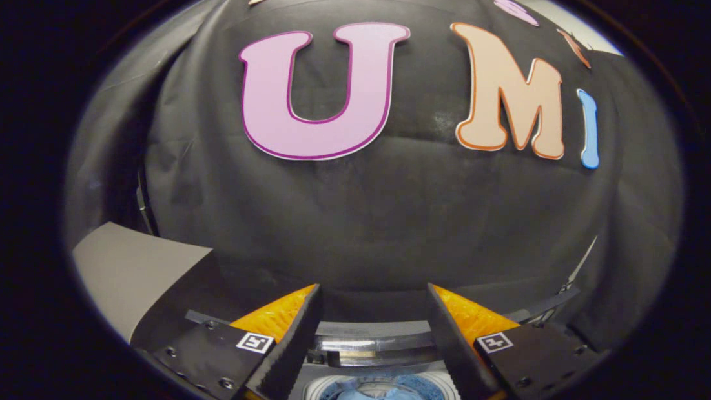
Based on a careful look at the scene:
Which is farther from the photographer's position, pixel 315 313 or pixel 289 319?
pixel 315 313

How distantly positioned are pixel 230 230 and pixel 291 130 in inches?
10.78

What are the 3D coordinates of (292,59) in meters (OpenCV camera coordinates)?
(-0.109, -0.259, 0.256)

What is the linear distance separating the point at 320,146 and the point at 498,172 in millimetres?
314

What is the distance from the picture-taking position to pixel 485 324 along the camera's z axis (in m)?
0.072

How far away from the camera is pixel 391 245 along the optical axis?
1.250ft

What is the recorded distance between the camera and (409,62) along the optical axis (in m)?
0.256

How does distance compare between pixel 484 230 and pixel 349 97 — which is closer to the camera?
pixel 349 97

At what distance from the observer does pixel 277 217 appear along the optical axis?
0.376 m

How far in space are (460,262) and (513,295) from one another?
0.299 m

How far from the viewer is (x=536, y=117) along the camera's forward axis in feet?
0.847

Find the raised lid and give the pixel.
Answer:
[374, 342]

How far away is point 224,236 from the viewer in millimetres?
405

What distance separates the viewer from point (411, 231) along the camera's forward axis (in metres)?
0.369

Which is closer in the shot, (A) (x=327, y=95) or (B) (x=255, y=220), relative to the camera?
(A) (x=327, y=95)

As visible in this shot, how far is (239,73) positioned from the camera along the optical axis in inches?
10.69

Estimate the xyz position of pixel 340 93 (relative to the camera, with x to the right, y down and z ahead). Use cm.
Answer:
(-2.8, -18.5, 28.3)

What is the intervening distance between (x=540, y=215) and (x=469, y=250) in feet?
0.676
